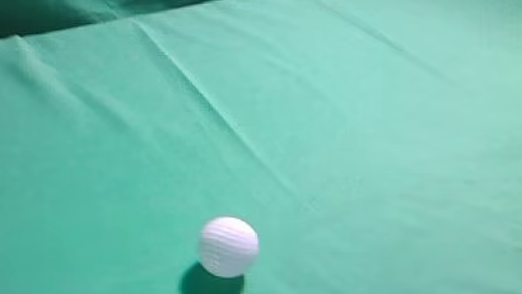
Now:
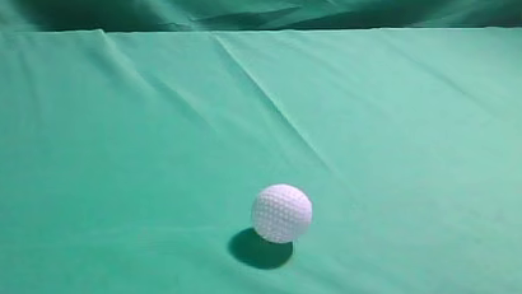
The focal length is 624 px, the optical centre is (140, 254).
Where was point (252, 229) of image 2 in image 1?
[200, 265]
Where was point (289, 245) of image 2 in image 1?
[240, 277]
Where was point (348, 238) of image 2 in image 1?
[297, 255]
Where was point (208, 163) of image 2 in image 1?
[147, 188]
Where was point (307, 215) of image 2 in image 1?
[254, 246]
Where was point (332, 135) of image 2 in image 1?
[271, 129]
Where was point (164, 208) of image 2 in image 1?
[108, 252]
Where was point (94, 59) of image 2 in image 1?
[15, 75]
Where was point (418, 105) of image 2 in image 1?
[355, 75]
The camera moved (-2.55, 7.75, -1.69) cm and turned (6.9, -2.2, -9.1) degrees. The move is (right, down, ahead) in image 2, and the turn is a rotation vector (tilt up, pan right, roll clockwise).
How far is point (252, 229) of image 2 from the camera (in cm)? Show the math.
Match in image 1: (200, 265)
Lens distortion: small
Corrected for the turn = (200, 265) rotated by (-6.9, 2.2, 9.1) degrees = (216, 352)
Disparity in y = 352 − 229 = 123 px
Pixels from centre = 352 − 254 = 98 px
Depth = (focal length × move down − pixels from centre × move ahead) ÷ disparity = (624 × 7.75 − 98 × (-1.69)) ÷ 123 = (4836 − (-165.62)) ÷ 123 = 5001.62 ÷ 123 = 40.7 cm
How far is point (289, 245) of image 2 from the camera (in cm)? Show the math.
Match in image 1: (240, 277)
Lens distortion: small
Corrected for the turn = (240, 277) rotated by (-6.9, 2.2, 9.1) degrees = (255, 371)
Disparity in y = 371 − 245 = 126 px
Pixels from centre = 371 − 254 = 117 px
Depth = (focal length × move down − pixels from centre × move ahead) ÷ disparity = (624 × 7.75 − 117 × (-1.69)) ÷ 126 = (4836 − (-197.73)) ÷ 126 = 5033.73 ÷ 126 = 40.0 cm
